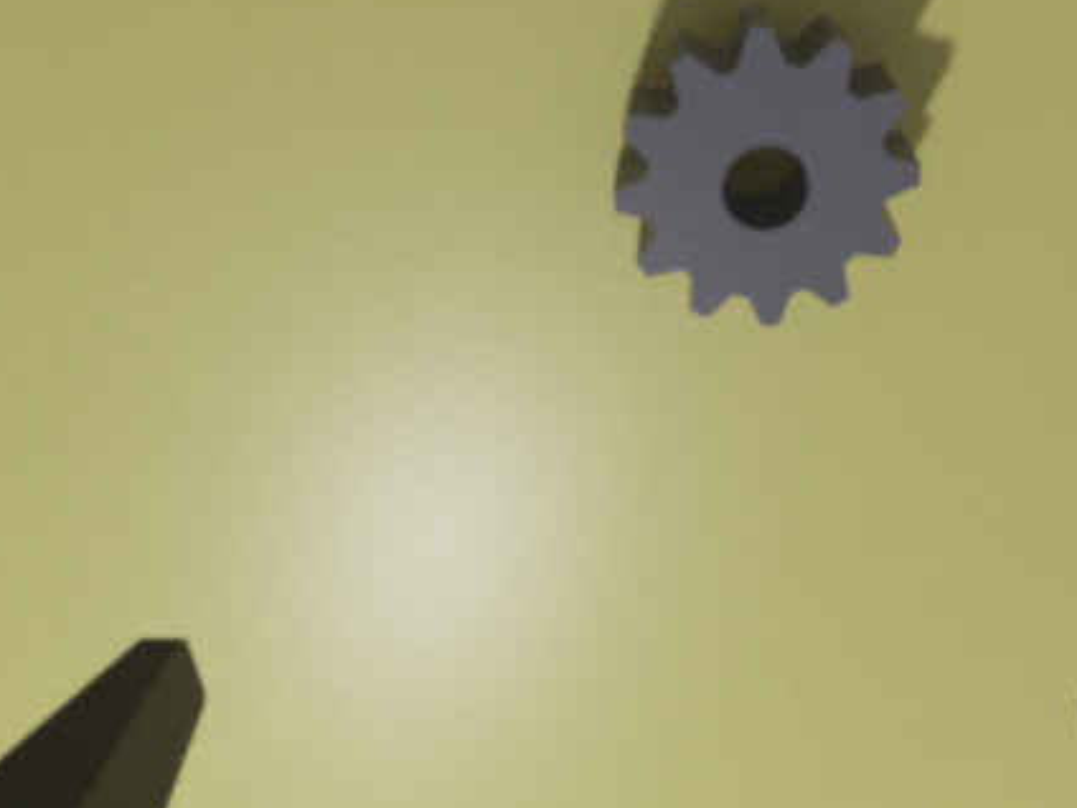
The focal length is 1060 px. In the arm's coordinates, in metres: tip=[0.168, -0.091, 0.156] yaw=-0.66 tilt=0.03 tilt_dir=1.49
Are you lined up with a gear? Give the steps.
Gear: pixel (742, 115)
Going straight down, the gripper lands at: (655, 274)
Offset right in the image ≈ 0.014 m
Offset up in the image ≈ 0.035 m
Image right, in the arm's axes = (cos(yaw), sin(yaw)) = (cos(-0.66), sin(-0.66)) = (0.790, -0.613)
Image up, in the arm's axes = (-sin(yaw), cos(yaw)) = (0.613, 0.790)
Move = offset right · image right + offset up · image up = 0.014 · (0.790, -0.613) + 0.035 · (0.613, 0.790) = (0.033, 0.019) m
Goal = tip + move = (0.168, -0.091) + (0.033, 0.019) = (0.201, -0.072) m
Distance to move = √(0.033² + 0.019²) = 0.038 m
Lined up (within 0.02 m)? 0.038 ≥ 0.02, so no
